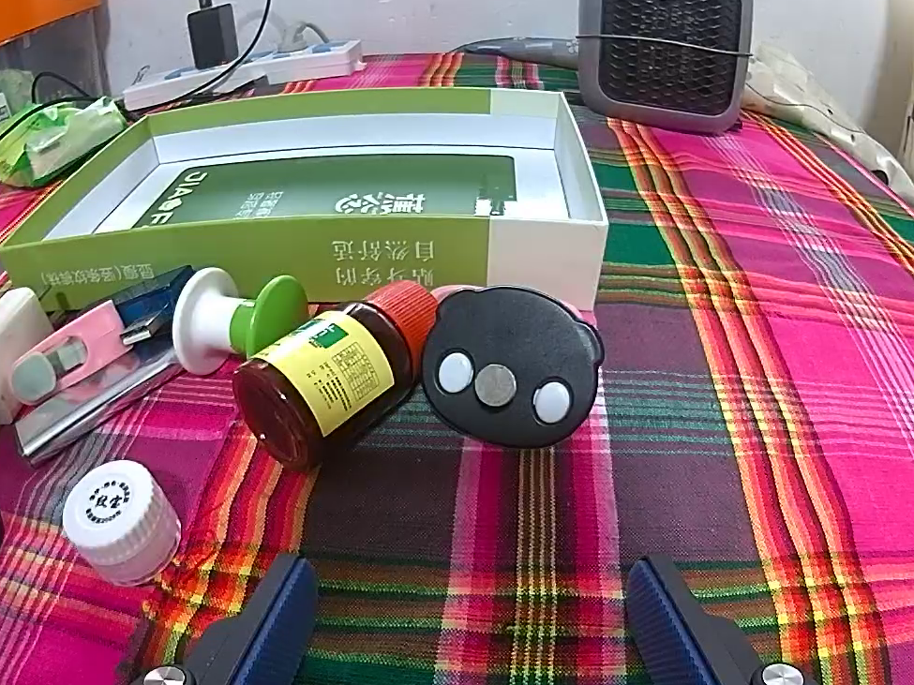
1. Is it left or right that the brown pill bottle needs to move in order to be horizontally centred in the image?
right
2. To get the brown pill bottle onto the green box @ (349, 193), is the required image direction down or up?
up
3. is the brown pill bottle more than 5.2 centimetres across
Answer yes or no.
no
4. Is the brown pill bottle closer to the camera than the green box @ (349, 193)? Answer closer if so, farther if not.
closer
